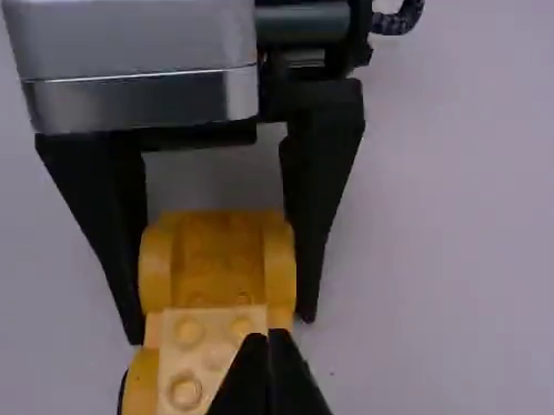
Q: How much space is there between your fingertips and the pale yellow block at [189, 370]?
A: 49 millimetres, roughly.
